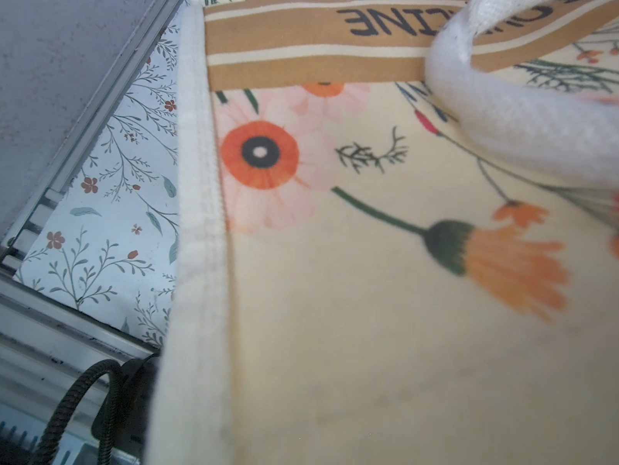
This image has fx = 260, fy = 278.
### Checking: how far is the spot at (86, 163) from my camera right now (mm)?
284 millimeters.

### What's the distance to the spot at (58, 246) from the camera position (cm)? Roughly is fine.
27 centimeters.

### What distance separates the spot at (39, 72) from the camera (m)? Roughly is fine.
0.27 meters.

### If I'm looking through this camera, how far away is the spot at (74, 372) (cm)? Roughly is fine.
26 centimeters.

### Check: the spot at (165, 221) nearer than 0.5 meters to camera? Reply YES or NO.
YES.

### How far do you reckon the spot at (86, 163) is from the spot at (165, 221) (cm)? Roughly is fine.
11 centimeters.

